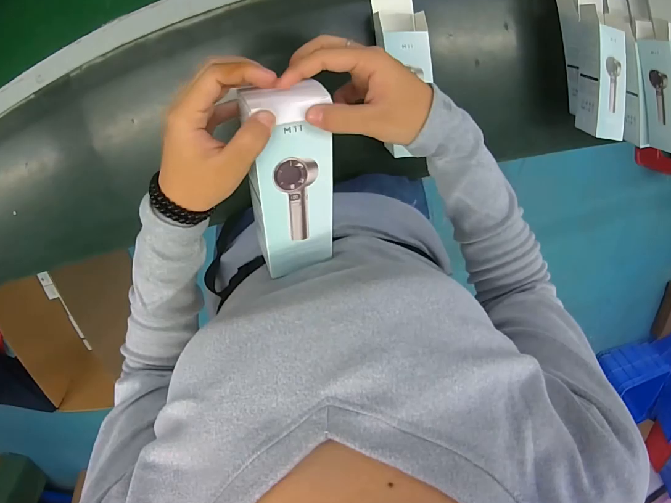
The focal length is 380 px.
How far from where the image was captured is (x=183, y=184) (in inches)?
9.66

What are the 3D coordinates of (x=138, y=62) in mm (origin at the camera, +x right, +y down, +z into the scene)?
(-256, -261, 418)

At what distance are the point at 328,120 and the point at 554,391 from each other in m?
0.22

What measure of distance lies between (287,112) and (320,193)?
3.16 inches

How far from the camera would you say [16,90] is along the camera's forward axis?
38.9 cm

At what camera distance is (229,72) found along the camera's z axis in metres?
0.21

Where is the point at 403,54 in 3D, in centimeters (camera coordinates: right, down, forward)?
(9.1, -23.7, 41.4)

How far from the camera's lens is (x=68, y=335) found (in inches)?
47.04

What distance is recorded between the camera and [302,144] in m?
0.27

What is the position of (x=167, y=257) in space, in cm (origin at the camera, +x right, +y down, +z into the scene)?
(-13.0, 0.4, 27.5)

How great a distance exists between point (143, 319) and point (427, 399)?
0.815 feet

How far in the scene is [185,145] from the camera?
0.23 meters

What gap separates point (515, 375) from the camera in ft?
0.62

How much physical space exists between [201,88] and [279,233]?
14.0cm

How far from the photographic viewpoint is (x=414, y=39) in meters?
0.41

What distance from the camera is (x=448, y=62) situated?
1.570 ft

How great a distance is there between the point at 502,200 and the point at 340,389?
0.21 metres
